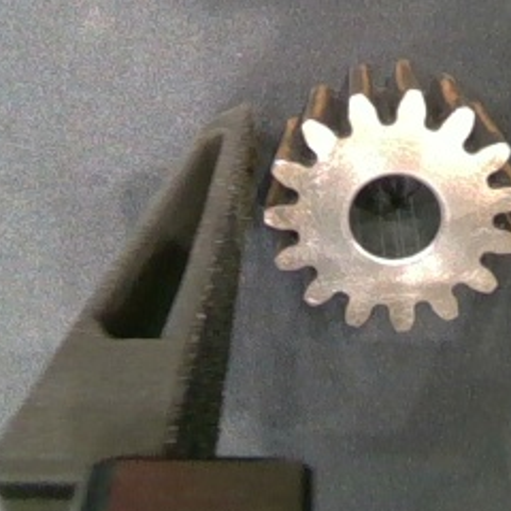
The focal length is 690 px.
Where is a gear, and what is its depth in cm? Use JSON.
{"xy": [356, 175], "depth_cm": 10.9}
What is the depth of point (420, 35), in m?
0.127
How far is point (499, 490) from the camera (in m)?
0.160
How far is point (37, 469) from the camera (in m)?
0.064
